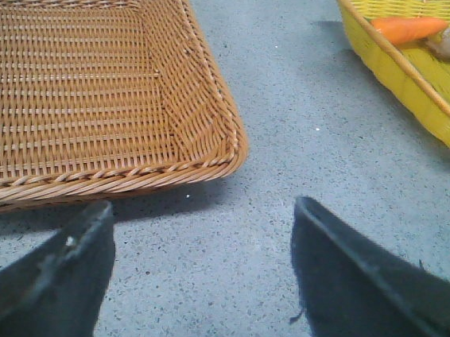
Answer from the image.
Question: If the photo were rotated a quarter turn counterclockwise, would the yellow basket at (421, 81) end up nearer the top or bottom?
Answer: Top

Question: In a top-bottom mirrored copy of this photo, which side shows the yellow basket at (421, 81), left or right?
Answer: Right

